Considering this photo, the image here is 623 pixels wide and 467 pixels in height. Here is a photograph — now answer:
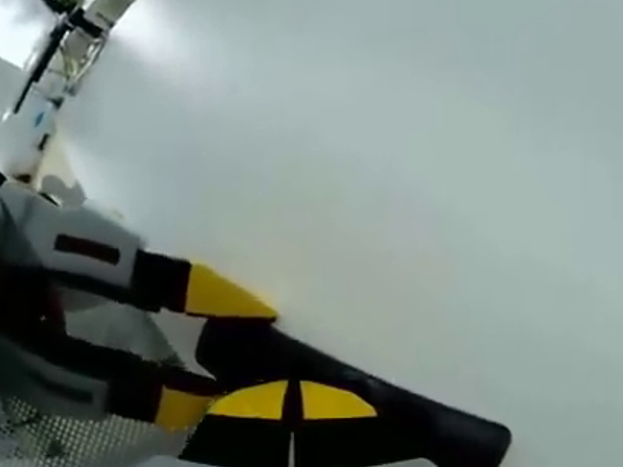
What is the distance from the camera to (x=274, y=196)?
0.580 feet

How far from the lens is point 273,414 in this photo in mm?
82

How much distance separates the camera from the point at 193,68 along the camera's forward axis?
0.260 m

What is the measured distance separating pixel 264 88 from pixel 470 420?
225mm

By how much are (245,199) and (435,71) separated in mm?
132

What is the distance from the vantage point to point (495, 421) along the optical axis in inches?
3.90

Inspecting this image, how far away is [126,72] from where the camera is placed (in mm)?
352

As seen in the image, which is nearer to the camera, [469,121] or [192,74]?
[469,121]

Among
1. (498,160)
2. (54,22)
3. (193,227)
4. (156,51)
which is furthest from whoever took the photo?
(54,22)

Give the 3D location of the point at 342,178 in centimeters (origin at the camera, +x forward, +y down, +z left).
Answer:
(16.1, -2.8, -1.6)

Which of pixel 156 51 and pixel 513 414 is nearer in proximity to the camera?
pixel 513 414

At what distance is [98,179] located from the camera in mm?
292

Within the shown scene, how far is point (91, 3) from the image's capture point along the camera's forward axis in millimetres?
1148

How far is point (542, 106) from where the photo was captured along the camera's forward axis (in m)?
0.121

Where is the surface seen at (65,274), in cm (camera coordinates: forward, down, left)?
(10.0, 1.7, 9.6)

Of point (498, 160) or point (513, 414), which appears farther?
point (498, 160)

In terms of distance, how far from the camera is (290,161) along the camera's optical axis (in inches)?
7.01

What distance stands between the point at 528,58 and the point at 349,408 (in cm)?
18.6

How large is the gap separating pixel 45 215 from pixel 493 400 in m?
0.193

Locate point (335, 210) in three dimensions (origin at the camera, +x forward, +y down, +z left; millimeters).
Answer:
(158, -11, -12)

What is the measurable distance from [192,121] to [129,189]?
8.5 centimetres

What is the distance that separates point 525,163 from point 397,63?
0.301ft

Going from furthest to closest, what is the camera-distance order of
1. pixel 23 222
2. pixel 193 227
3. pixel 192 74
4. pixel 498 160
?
pixel 192 74
pixel 193 227
pixel 498 160
pixel 23 222
